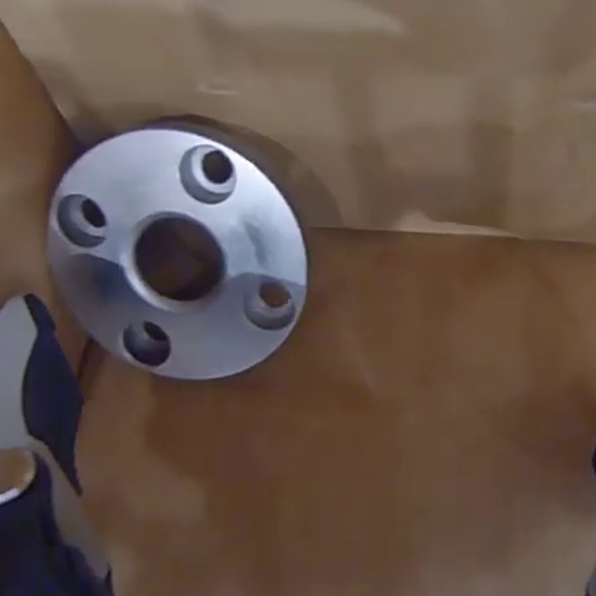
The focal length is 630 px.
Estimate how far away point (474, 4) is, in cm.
10.8
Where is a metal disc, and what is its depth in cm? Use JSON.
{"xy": [174, 242], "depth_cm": 14.7}
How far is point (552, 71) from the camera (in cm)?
11.9
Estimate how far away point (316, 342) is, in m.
0.159
